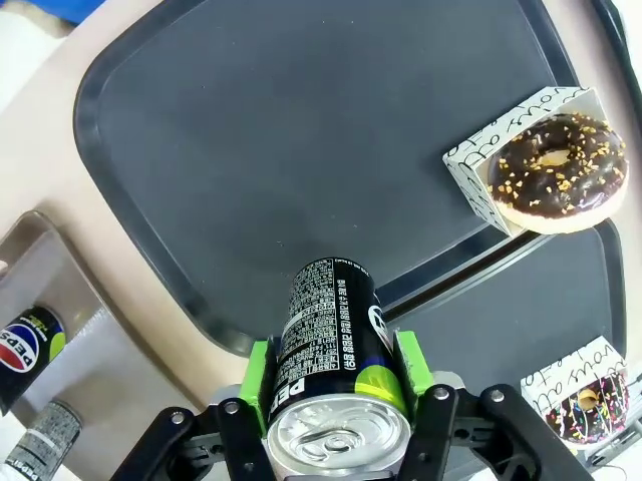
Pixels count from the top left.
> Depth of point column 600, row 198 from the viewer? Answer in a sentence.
By my estimate, point column 600, row 198 is 14.6 cm from the camera.
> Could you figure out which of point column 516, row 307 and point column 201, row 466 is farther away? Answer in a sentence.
For point column 516, row 307 versus point column 201, row 466, the deeper object is point column 516, row 307.
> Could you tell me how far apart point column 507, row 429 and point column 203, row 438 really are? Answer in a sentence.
The Euclidean distance from point column 507, row 429 to point column 203, row 438 measures 8.8 cm.
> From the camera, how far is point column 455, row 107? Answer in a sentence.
In camera coordinates, point column 455, row 107 has a depth of 22.0 cm.
